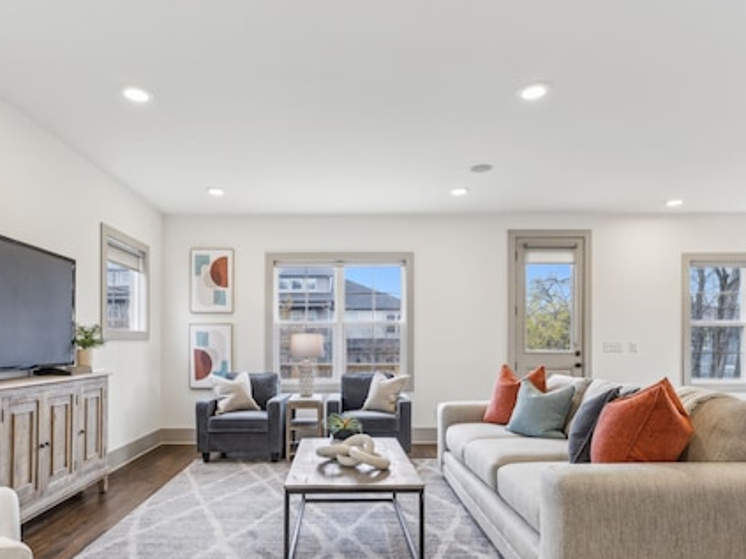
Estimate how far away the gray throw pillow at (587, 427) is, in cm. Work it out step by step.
Endpoints: (609, 387), (574, 463)
Real span: about 40.0 cm
Span in pixels = sqrt((609 - 574)^2 + (463 - 387)^2) = 84 px
Focal length: about 500 px
Depth = focal length * real span / span in pixels = 500 * 40.0 / 84 = 238.1 cm
